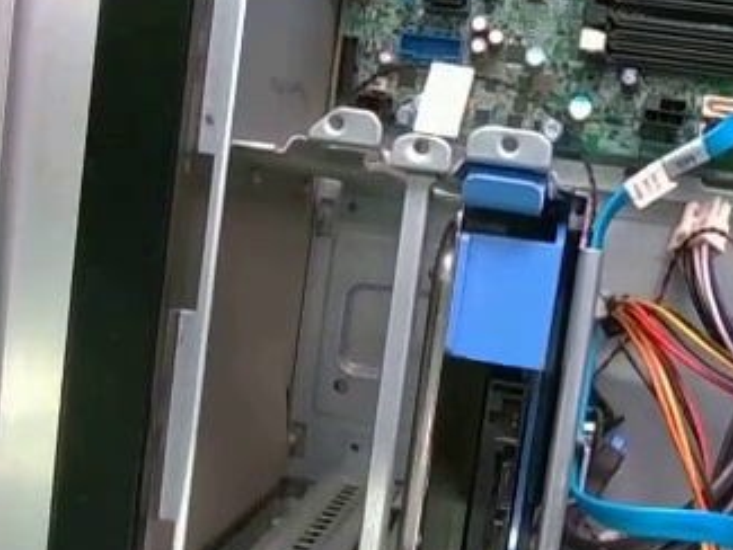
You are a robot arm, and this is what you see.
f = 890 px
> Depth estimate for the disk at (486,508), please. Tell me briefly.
Seen from the camera, the disk at (486,508) lies at a depth of 19.0 centimetres.
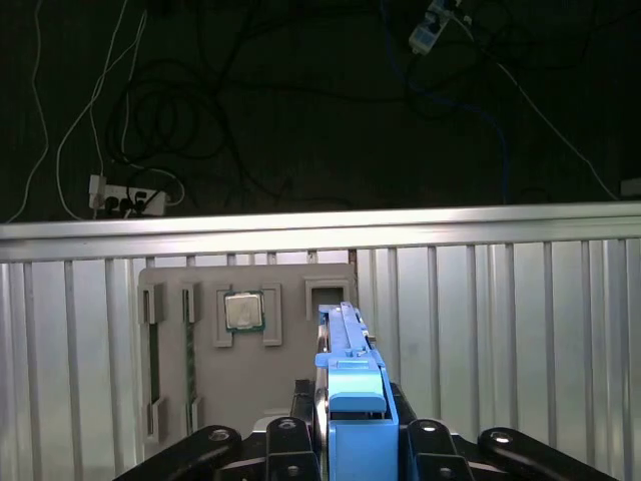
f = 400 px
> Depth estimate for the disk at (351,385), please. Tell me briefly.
Seen from the camera, the disk at (351,385) lies at a depth of 12.3 centimetres.
